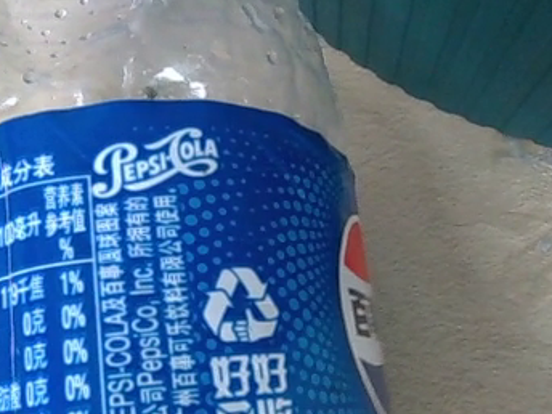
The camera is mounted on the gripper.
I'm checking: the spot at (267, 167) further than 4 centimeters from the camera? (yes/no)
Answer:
yes
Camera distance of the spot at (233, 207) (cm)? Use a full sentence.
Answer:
In this image, the depth of the spot at (233, 207) is roughly 6.4 centimeters.
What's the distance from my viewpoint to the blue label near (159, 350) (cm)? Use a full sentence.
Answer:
From where the picture was taken, the blue label near (159, 350) is about 5.7 centimeters away.
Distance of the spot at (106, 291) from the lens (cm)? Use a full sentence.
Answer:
Looking through the camera, the spot at (106, 291) is about 5.8 centimeters away.
